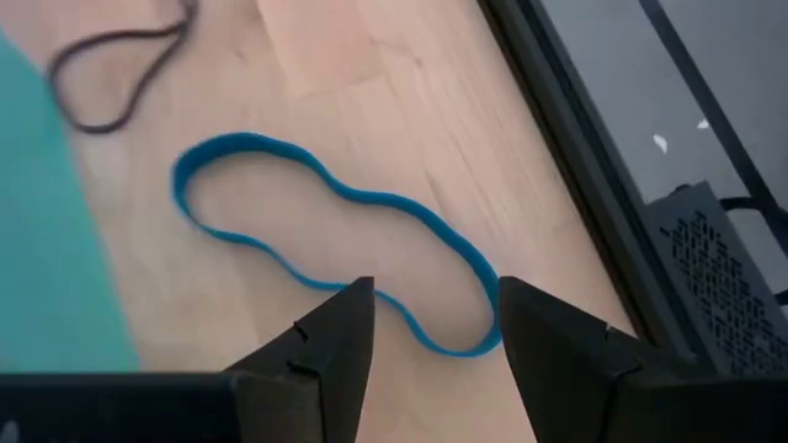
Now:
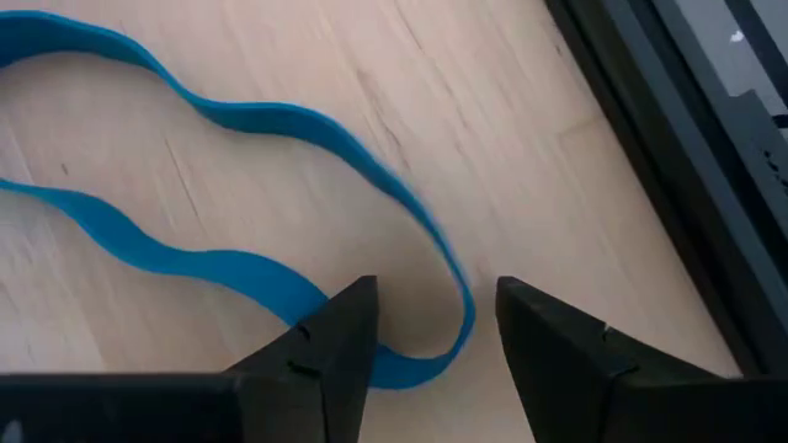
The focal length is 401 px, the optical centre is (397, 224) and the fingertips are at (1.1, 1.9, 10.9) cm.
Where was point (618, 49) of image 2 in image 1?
[589, 182]
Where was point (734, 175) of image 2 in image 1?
[652, 260]
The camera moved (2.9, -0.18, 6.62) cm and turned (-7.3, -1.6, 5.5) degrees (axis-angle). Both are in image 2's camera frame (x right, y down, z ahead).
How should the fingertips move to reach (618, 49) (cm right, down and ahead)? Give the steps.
Same point in image 1: (589, 182)
Lens distortion: small
Without the rotation = (589, 182) rotated by (7.3, 1.6, -5.5) degrees = (600, 109)
Parallax in y = 109 − 49 = 60 px
Pixels from centre = 109 − 224 = -115 px
Depth = (focal length × move down − pixels from centre × move ahead) ÷ parallax = (401 × (-0.18) − (-115) × 6.62) ÷ 60 = (-72.18 − (-761.3)) ÷ 60 = 689.12 ÷ 60 = 11.5 cm
Right of the camera = (x − centre x) × depth ÷ focal length = (618 − 397) × 11.5 ÷ 401 = 6.3 cm
Down from the camera = (y − centre y) × depth ÷ focal length = (49 − 224) × 11.5 ÷ 401 = -5.0 cm
From the fingertips = (right, down, depth) − fingertips = (6.3, -5.0, 11.5) − (1.1, 1.9, 10.9) = (5.2, -6.9, 0.6) cm
Would closing now pinch that exact spot? no
